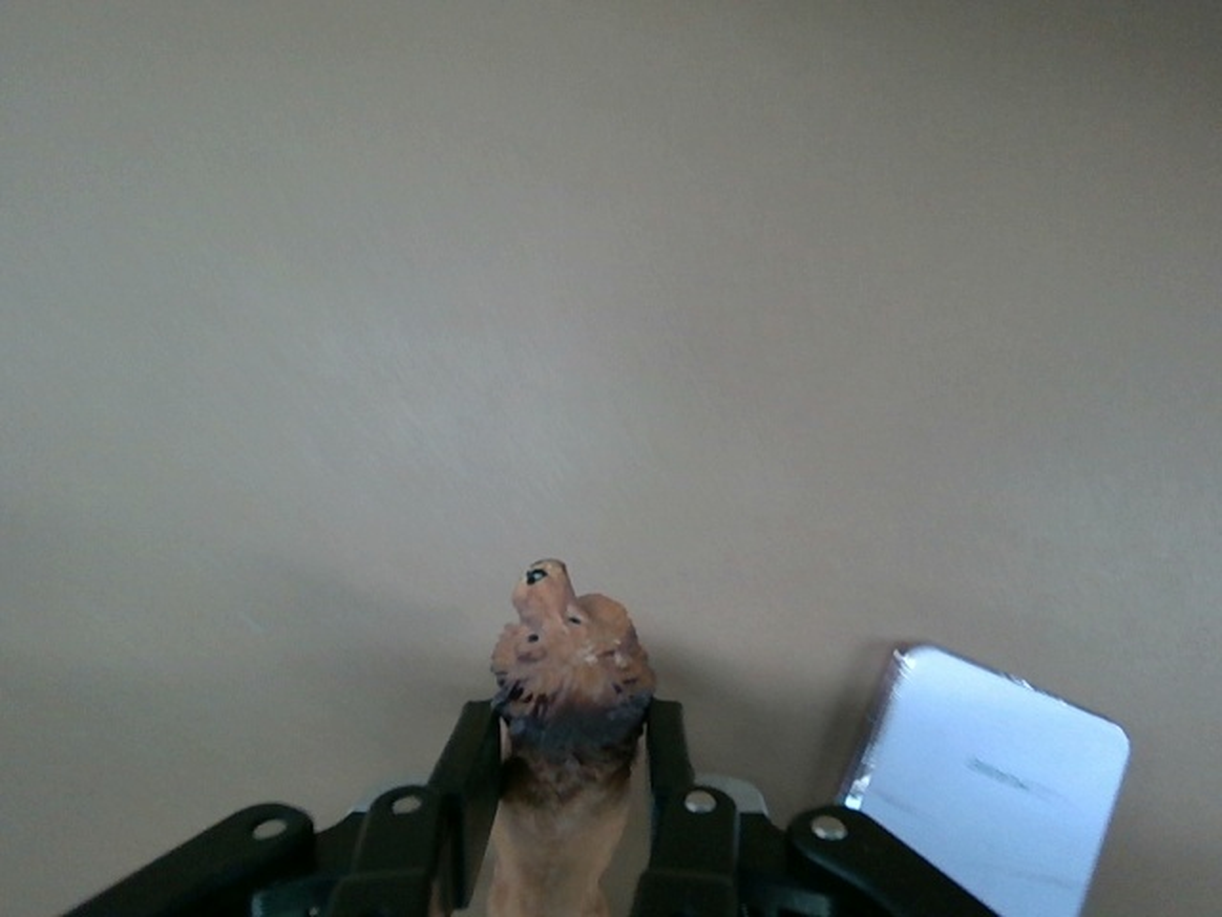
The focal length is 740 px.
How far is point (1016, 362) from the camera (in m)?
0.254
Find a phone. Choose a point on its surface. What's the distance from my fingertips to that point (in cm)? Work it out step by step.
Where the fingertips would meet: pixel (570, 746), depth ≈ 16.4 cm
Phone: pixel (982, 768), depth ≈ 22.9 cm
Forward = object depth - fingertip depth = 22.9 - 16.4 = 6.5 cm
Right of the fingertips ≈ 12.4 cm
Down from the fingertips ≈ 3.2 cm
Distance = √(forward² + right² + down²) = √(6.5² + 12.4² + 3.2²) = 14.4 cm
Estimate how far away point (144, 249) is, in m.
0.240
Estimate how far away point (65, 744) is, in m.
0.225
